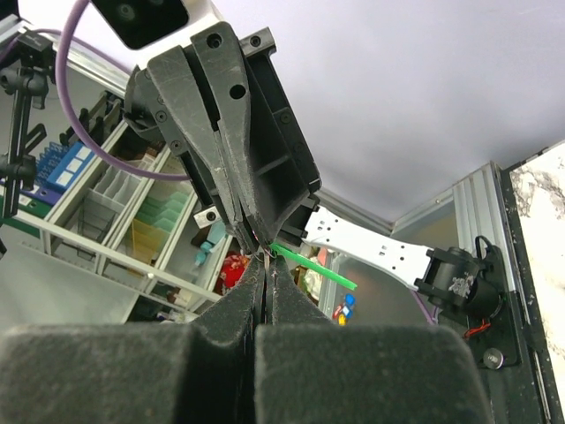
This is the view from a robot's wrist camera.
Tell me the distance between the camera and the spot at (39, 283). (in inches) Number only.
85.4
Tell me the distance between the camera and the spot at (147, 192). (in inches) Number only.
86.6
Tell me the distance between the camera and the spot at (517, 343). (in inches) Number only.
19.3
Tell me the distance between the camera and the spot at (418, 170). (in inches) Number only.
29.8
